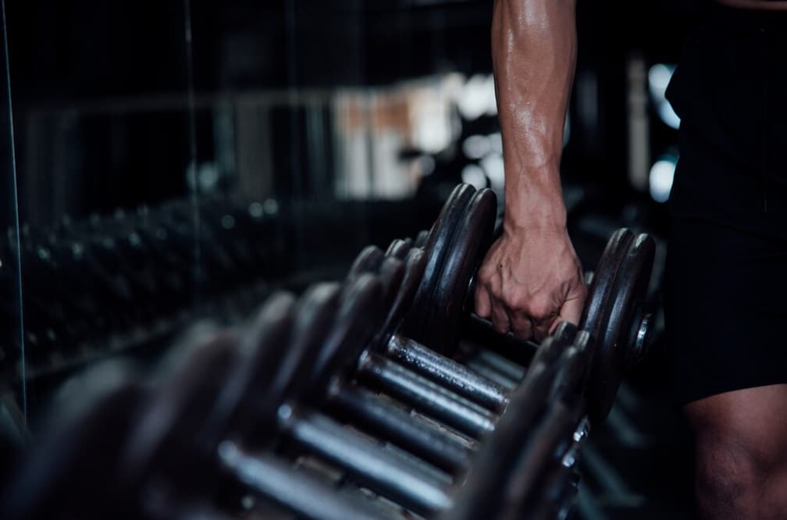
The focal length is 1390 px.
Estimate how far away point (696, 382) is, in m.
1.468
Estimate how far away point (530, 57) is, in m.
1.487
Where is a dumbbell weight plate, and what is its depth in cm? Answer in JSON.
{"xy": [619, 325], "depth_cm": 135.9}
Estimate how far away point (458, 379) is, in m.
1.259
